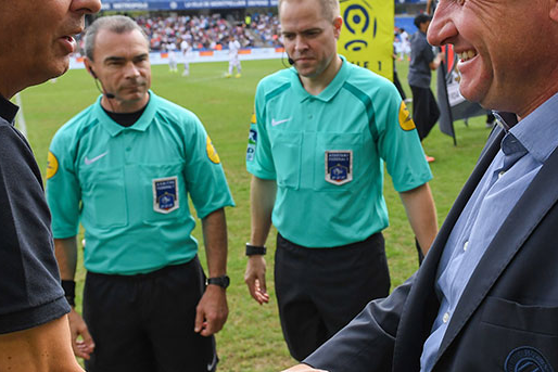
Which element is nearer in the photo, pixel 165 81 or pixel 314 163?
pixel 314 163

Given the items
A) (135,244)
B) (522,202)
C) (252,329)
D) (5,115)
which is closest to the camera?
(522,202)

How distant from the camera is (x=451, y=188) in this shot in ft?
30.8

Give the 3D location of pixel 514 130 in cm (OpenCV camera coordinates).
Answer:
(56, -13, 154)

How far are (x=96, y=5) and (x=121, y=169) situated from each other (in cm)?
177

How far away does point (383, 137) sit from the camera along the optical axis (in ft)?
12.1

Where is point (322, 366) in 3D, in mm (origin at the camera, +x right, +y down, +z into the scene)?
(147, 595, 2185)

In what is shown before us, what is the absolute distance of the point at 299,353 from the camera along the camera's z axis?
387cm

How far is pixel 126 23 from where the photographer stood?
149 inches

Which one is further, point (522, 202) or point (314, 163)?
point (314, 163)

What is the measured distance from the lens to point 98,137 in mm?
3686

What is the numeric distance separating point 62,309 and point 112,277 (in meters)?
2.13

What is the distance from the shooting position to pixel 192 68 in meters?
33.7

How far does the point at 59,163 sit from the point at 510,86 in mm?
2816

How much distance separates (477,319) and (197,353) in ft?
8.53

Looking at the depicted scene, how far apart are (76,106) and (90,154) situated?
16.0 m

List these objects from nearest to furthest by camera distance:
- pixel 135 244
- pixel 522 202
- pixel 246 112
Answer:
pixel 522 202
pixel 135 244
pixel 246 112

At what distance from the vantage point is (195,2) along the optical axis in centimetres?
5094

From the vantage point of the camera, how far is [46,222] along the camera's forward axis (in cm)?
159

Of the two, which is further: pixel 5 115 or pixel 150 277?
pixel 150 277

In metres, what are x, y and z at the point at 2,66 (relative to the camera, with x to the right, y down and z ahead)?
(-0.72, -0.31, 1.75)

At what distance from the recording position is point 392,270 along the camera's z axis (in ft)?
21.5

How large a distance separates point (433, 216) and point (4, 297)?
2681mm
